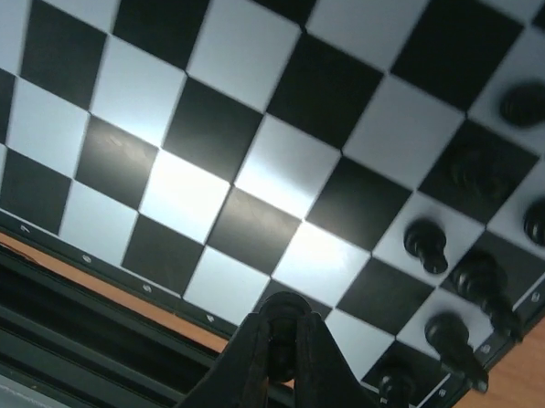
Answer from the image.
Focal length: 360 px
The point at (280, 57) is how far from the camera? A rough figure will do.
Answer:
About 5 inches.
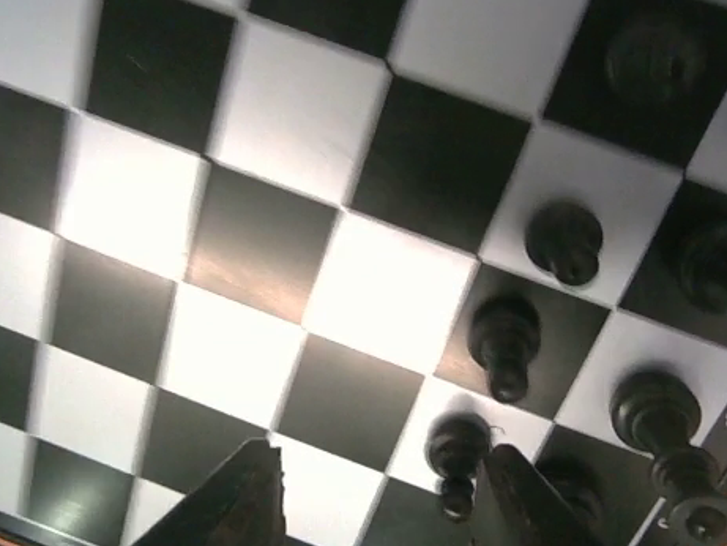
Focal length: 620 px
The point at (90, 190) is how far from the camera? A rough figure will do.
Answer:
About 6 inches.
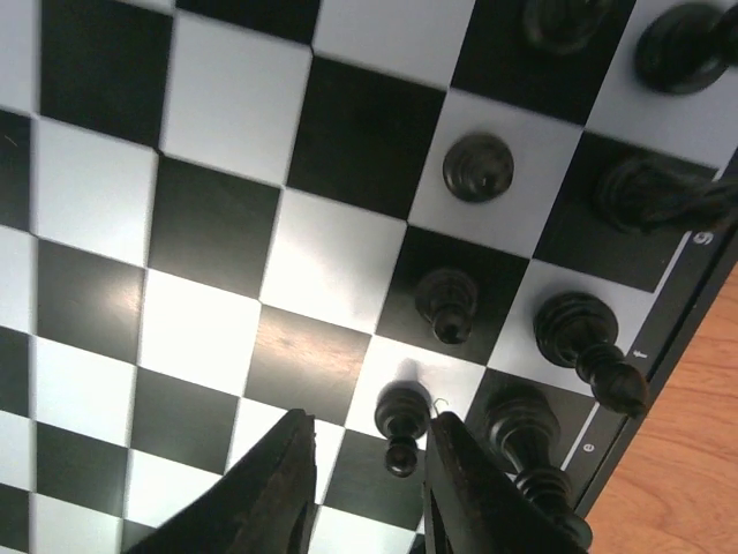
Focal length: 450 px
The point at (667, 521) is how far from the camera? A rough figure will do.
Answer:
About 6 inches.
